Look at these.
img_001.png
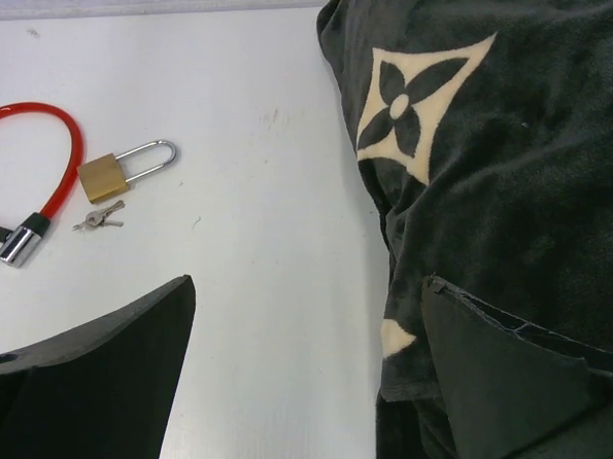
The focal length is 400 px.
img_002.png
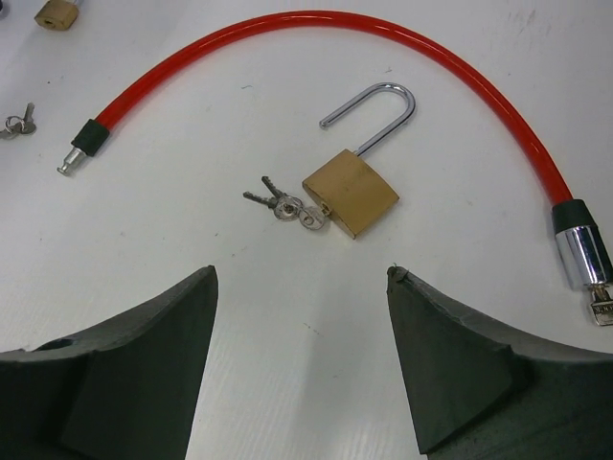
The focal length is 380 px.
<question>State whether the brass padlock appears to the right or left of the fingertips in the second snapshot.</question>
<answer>left</answer>
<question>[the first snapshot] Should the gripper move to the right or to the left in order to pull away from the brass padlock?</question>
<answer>right</answer>
